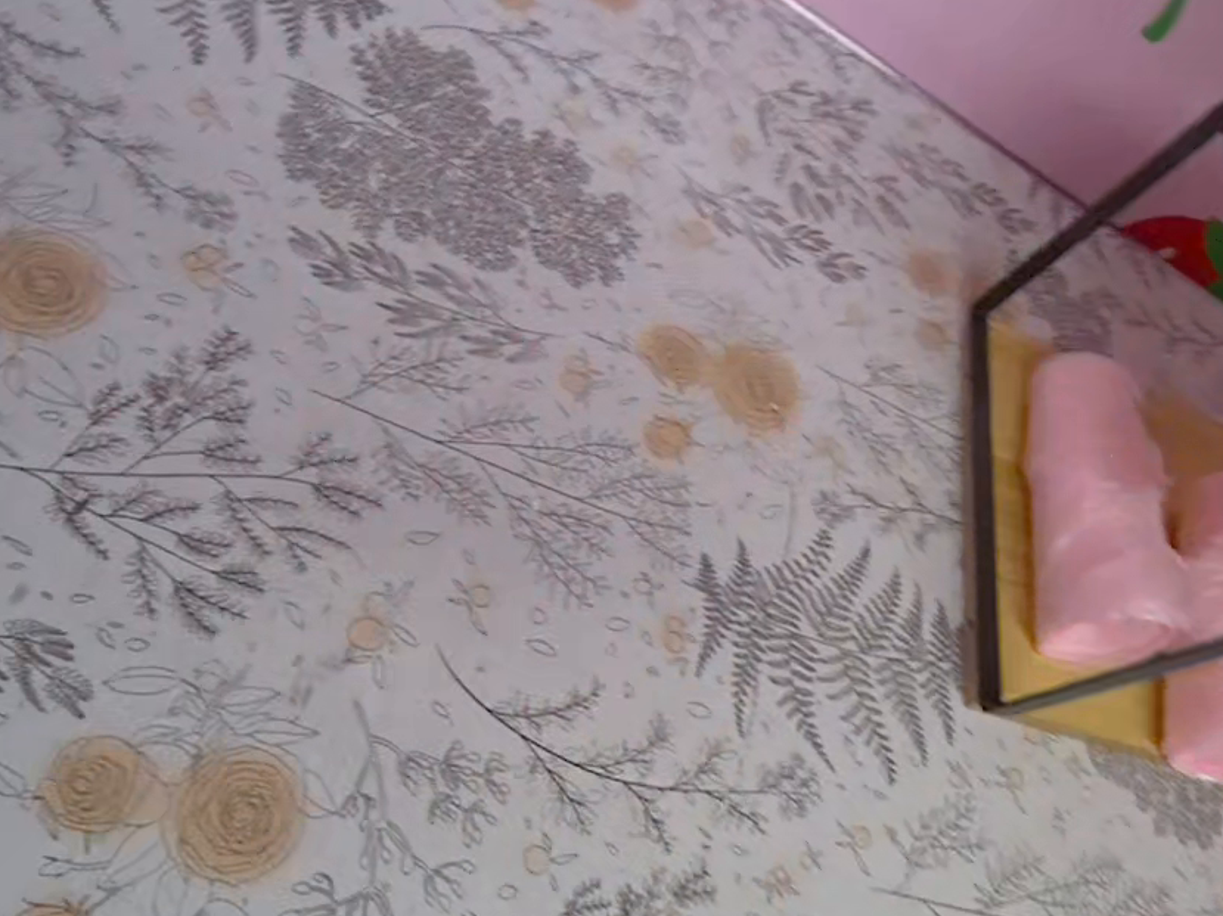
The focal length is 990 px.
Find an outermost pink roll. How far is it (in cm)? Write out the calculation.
Pixel: (1105, 568)
Edge pixels: (1092, 352), (1114, 664)
Apparent size = √((1114 − 1092)² + (664 − 352)²) = 313 px
Real size ≈ 13.9 cm
Distance = focal length × real size ÷ apparent size = 990 × 13.9 ÷ 313 = 44.0 cm
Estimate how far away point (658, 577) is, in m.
0.394
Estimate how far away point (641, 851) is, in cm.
35.3
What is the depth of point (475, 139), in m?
0.430
